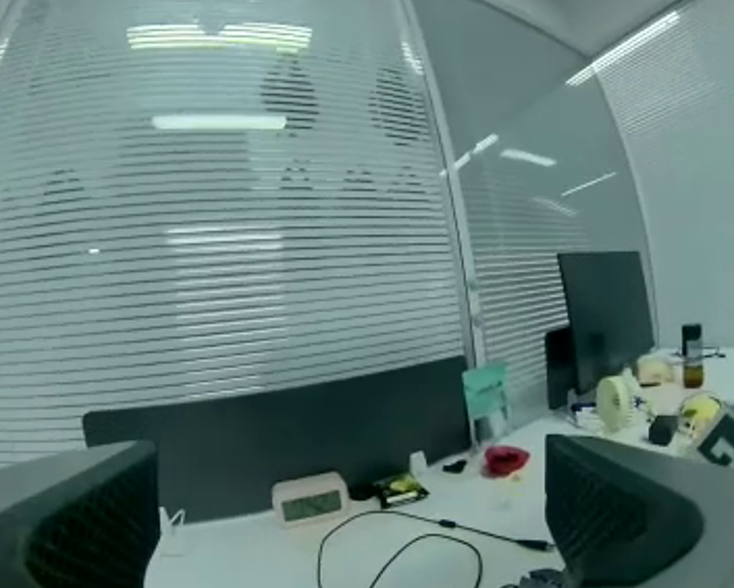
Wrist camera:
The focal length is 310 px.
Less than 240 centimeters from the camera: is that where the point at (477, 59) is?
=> Yes.
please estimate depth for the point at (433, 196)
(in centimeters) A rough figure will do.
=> Around 84 centimeters.
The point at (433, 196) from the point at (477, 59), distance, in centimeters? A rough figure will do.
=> Around 70 centimeters.
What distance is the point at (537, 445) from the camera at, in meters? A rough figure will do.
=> Around 0.78 meters.
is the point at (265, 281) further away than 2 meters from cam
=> No.
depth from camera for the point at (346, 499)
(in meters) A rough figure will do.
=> Around 0.56 meters.
